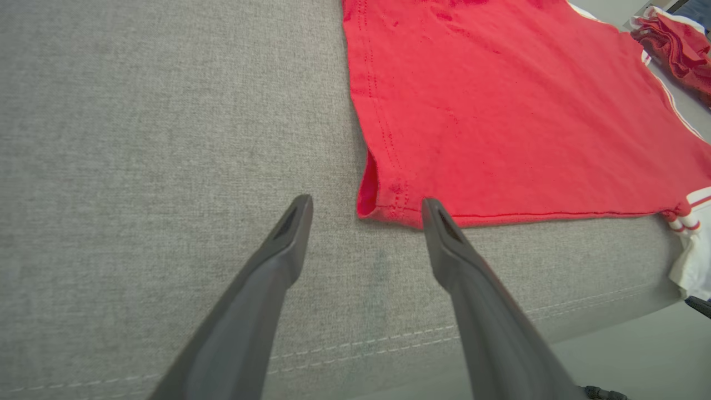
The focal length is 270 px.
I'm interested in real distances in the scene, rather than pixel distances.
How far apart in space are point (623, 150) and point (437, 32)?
0.191 meters

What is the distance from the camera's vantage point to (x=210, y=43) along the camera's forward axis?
0.144 metres

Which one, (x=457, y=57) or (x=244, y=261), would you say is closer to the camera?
(x=244, y=261)

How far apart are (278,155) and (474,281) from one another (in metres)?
0.101

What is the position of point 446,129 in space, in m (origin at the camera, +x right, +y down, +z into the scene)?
(0.058, -0.039, 0.169)

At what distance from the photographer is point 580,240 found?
17.9 cm

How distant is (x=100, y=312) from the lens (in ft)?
0.308

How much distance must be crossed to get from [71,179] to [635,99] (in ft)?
1.494

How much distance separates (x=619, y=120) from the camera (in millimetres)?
239

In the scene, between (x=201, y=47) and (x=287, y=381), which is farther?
(x=201, y=47)

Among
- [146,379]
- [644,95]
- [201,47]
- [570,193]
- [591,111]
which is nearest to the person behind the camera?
[146,379]

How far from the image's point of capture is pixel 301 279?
0.119 meters

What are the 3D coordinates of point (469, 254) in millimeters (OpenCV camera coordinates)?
(32, 18, 75)

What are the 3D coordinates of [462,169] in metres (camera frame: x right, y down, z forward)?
(0.065, -0.013, 0.162)

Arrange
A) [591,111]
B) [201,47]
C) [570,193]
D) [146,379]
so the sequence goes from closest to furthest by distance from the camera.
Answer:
[146,379]
[201,47]
[570,193]
[591,111]

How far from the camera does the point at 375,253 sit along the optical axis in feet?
0.434

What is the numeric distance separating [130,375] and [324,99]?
0.147 meters

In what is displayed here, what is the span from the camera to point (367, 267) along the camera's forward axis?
129mm

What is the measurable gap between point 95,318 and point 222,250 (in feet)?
0.158

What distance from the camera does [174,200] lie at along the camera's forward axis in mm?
111

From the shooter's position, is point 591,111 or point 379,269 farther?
point 591,111

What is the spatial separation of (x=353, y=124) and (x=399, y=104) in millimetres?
34

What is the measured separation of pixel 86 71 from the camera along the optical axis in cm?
11.8
